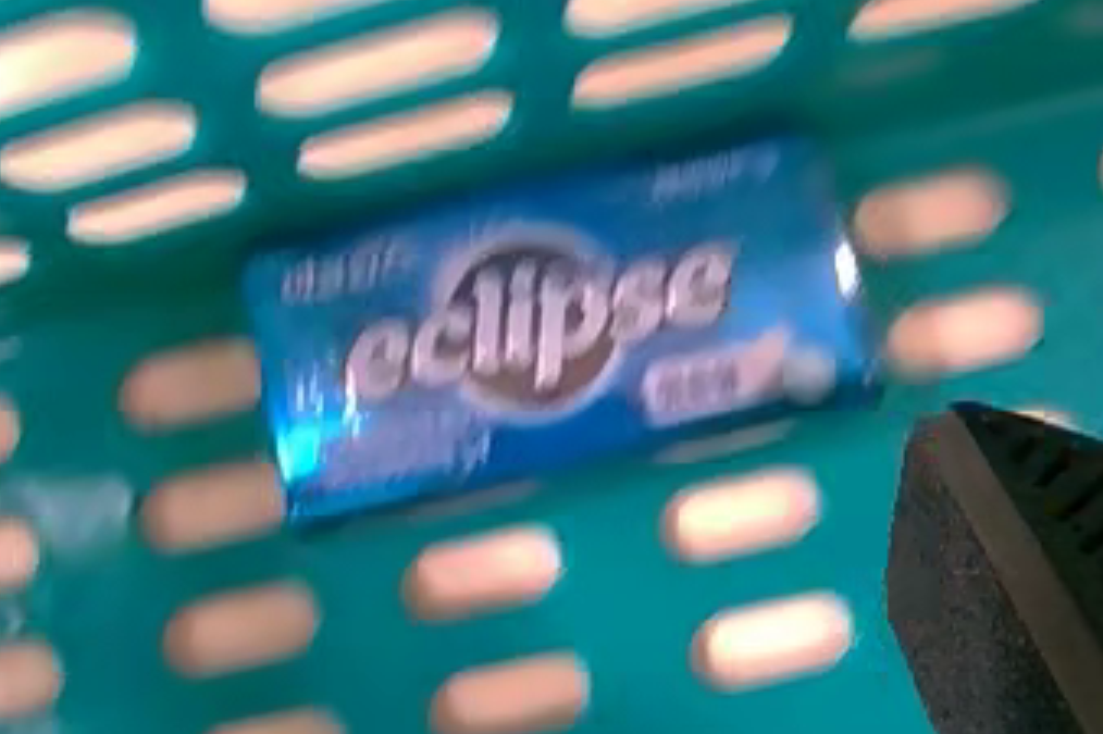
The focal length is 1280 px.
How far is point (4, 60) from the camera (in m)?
0.120
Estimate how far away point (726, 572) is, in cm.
17.8
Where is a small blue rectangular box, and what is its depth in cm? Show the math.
Pixel: (517, 334)
Edge pixels: (265, 394), (849, 253)
Span in pixels = √((849 − 265)² + (394 − 253)²) = 601 px
True span ≈ 7.6 cm
Distance = focal length × true span ÷ span in pixels = 1280 × 7.6 ÷ 601 = 16.2 cm
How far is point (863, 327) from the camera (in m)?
0.159
